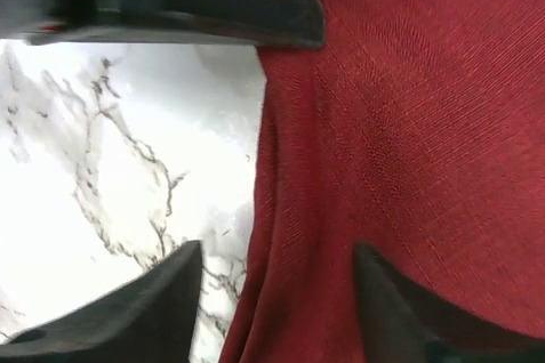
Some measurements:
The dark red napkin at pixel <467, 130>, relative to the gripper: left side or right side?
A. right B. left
A
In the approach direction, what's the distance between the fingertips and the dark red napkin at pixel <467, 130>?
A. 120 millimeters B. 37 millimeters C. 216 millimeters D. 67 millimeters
B
